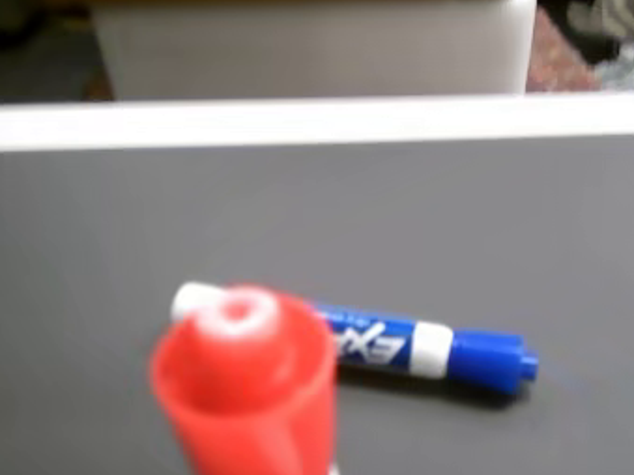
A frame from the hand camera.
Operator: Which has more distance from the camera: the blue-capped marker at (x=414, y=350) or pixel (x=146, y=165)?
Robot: pixel (x=146, y=165)
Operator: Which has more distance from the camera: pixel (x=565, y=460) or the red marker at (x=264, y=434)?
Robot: pixel (x=565, y=460)
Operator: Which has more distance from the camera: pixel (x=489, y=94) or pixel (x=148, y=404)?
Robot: pixel (x=489, y=94)
